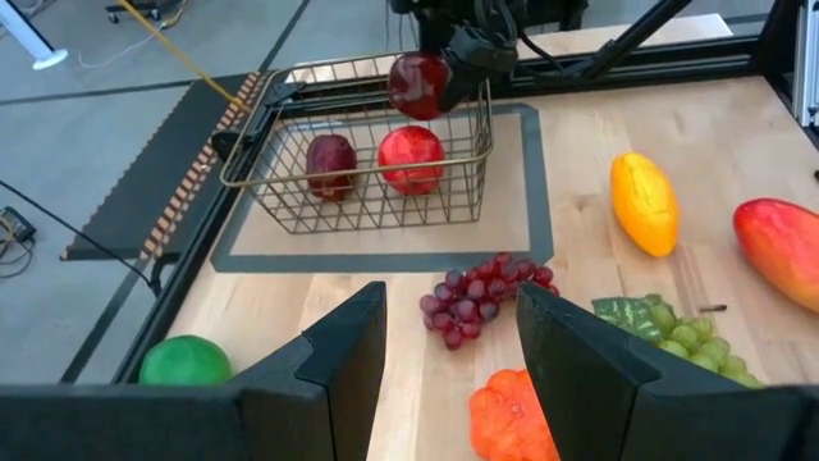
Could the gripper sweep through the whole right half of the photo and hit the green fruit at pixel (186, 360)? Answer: No.
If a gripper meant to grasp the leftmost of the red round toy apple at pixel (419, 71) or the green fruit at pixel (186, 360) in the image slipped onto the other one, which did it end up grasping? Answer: The red round toy apple.
